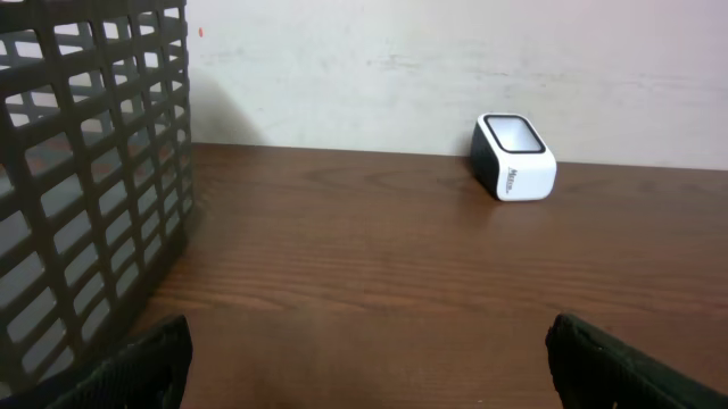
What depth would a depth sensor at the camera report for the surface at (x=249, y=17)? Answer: In camera coordinates, the surface at (x=249, y=17) has a depth of 19.8 inches.
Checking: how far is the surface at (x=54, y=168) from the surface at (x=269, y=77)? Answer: The straight-line distance between the surface at (x=54, y=168) and the surface at (x=269, y=77) is 16.1 inches.
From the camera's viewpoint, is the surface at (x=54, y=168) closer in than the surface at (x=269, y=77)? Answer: yes
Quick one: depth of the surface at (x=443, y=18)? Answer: The estimated depth of the surface at (x=443, y=18) from the camera is 20.5 inches.
